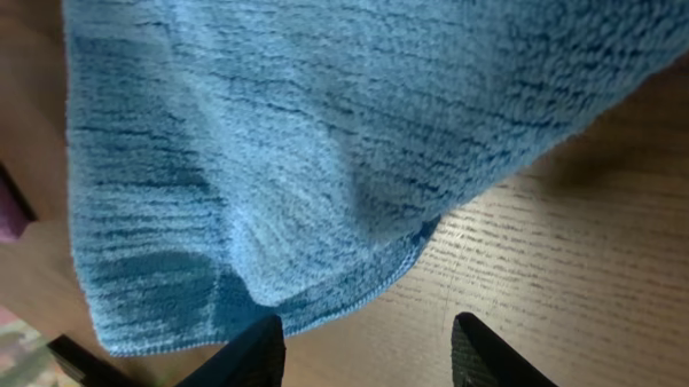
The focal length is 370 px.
Q1. Tell me the sideways offset of the blue cloth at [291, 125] relative to the end effector. Answer in a sentence.
A1. For the fingers to line up with the blue cloth, the hand should shift 2.2 cm left.

Q2. would 6 cm of forward travel leave the gripper short of the blue cloth
A2. No.

